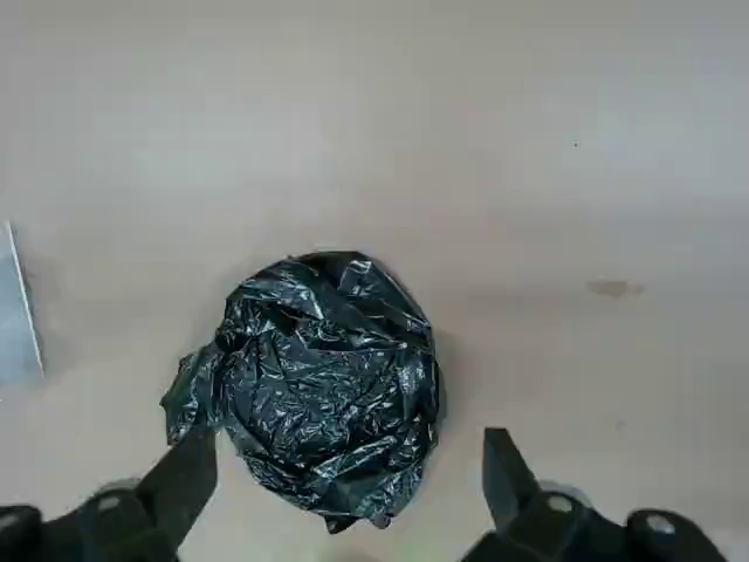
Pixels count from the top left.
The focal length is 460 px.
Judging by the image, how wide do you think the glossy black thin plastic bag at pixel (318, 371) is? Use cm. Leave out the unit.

32.5

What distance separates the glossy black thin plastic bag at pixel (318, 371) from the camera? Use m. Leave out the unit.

0.623

